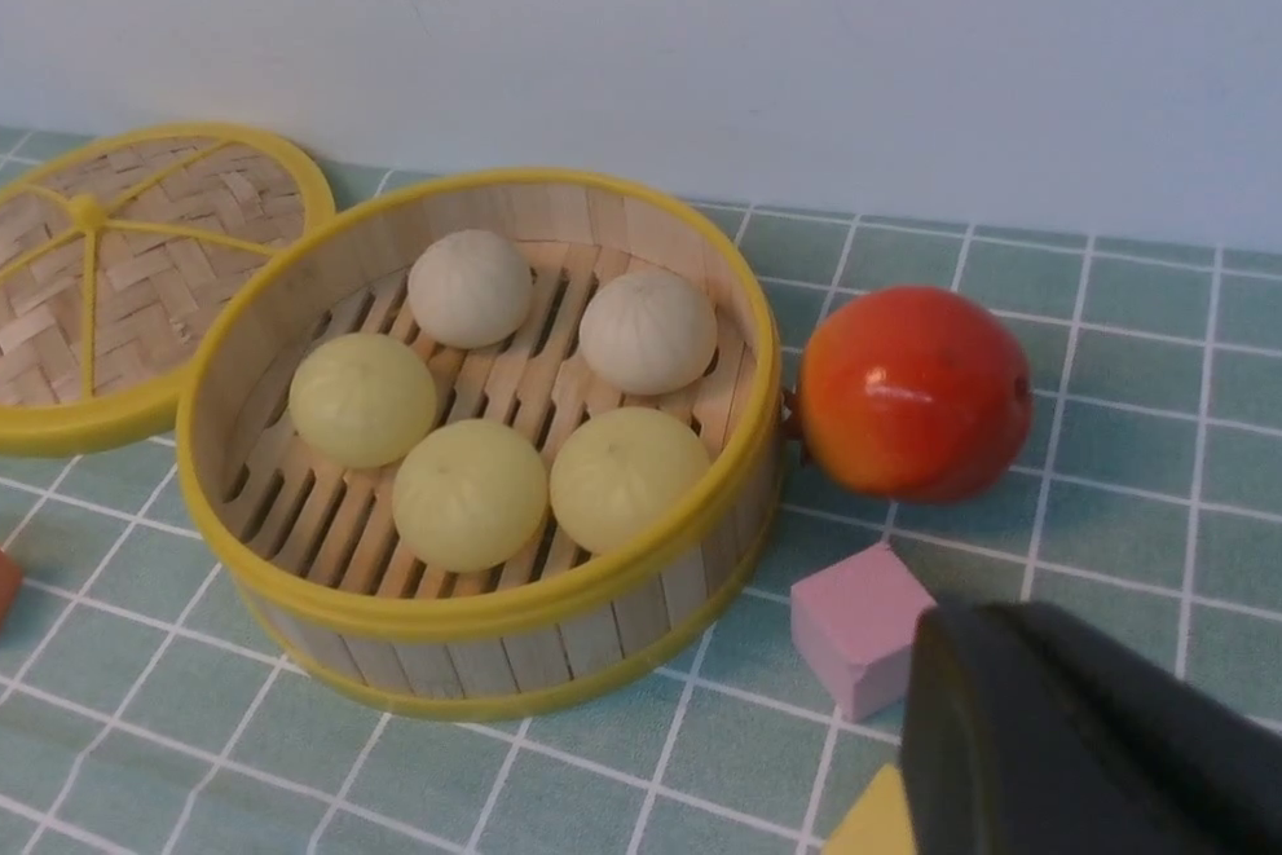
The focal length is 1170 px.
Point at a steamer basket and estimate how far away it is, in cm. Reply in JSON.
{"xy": [503, 643], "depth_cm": 36.9}
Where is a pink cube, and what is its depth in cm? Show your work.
Position in the image: (859, 600)
Edge pixels: (807, 663), (929, 596)
Size in the image = √((929 - 807)² + (663 - 596)²) = 139 px
Real size ≈ 4.6 cm
Distance from the camera = focal length × real size / size in the image = 1170 × 4.6 / 139 = 38.7 cm
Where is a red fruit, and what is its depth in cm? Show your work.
Position in the image: (911, 406)
Edge pixels: (797, 393), (1031, 393)
Size in the image = 1031 - 797 = 234 px
Real size ≈ 7.5 cm
Distance from the camera = focal length × real size / size in the image = 1170 × 7.5 / 234 = 37.5 cm
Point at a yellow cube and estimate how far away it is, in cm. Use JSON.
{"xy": [877, 814], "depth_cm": 32.5}
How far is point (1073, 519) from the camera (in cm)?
41.6
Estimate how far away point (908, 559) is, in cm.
41.7
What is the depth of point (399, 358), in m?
0.448
